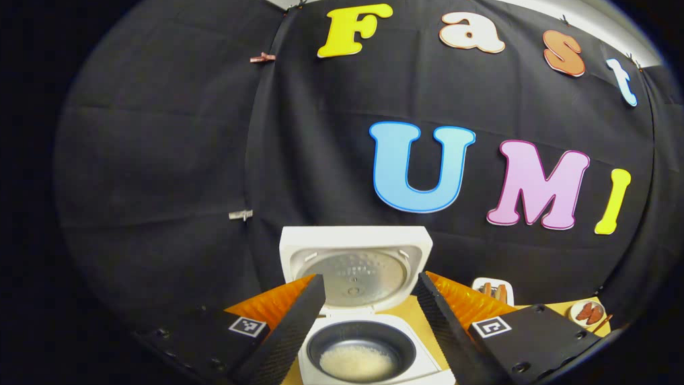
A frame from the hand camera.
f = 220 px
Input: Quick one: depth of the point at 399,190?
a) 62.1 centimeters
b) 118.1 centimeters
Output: a)
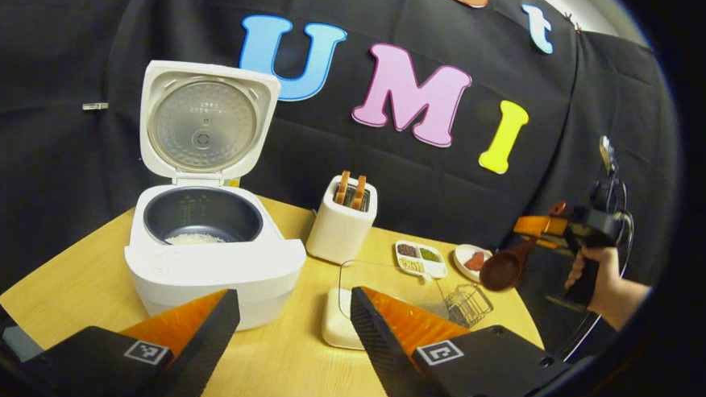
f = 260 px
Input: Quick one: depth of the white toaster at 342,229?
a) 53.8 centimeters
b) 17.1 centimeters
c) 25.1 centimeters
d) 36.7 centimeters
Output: a)
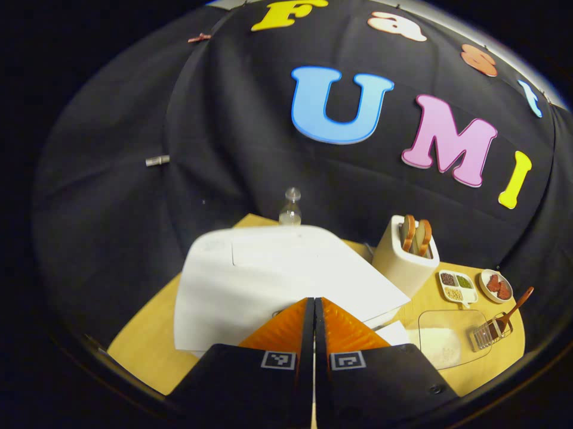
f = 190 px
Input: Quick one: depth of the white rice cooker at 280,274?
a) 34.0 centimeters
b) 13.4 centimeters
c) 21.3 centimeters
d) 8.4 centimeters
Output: c)
